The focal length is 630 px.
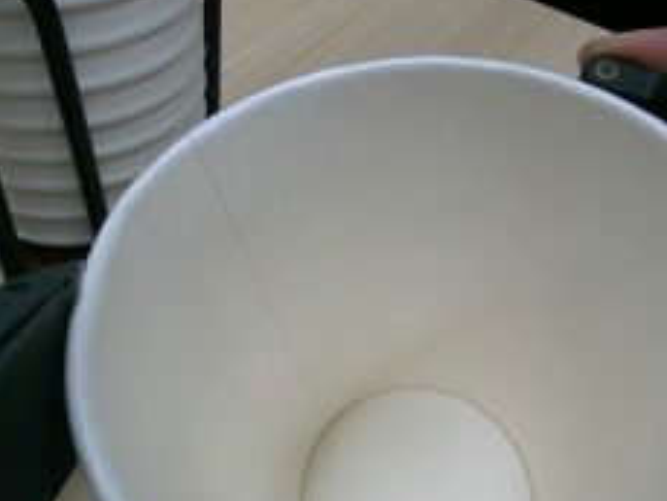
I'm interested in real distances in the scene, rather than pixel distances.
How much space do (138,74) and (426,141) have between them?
12.4 centimetres

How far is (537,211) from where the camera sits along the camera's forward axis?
9.1cm

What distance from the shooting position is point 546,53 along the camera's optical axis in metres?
0.388

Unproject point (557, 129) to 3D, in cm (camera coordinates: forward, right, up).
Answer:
(8.3, 3.0, 1.6)

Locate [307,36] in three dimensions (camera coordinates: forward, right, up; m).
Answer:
(0.365, -0.015, 0.125)

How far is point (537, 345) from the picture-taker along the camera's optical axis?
0.340 feet

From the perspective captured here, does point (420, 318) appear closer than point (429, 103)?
No

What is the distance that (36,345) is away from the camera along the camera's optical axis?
67mm

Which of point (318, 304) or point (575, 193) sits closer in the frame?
point (575, 193)

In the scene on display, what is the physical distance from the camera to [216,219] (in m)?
0.088

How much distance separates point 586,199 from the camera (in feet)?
0.278

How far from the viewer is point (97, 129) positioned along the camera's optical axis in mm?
191

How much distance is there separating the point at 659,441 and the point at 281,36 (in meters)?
0.326

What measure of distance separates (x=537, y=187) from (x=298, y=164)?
34mm

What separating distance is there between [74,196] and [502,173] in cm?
15.8

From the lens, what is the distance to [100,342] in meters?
0.071

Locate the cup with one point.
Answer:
(435, 324)
